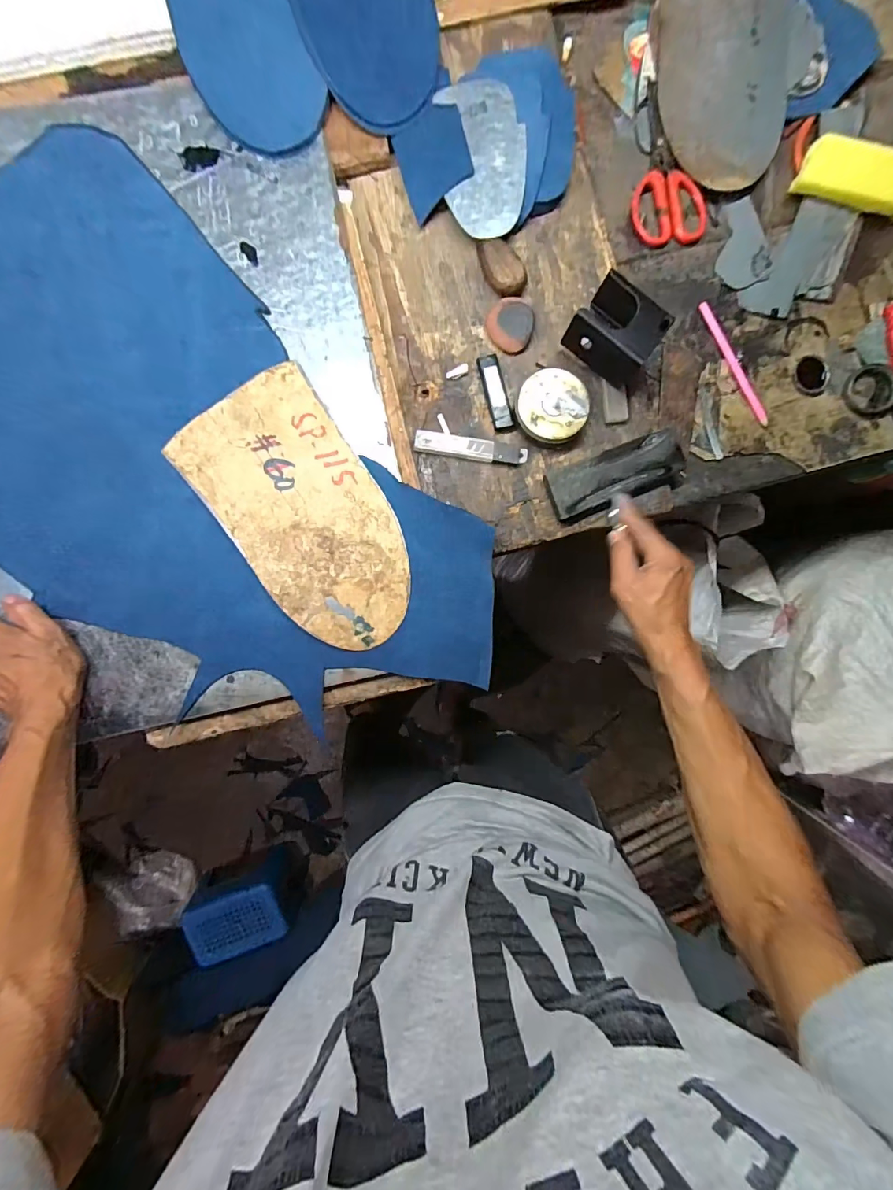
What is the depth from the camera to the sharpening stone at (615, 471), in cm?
48.4
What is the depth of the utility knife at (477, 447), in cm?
48.3
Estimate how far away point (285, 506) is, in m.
0.438
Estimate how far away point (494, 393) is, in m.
0.477
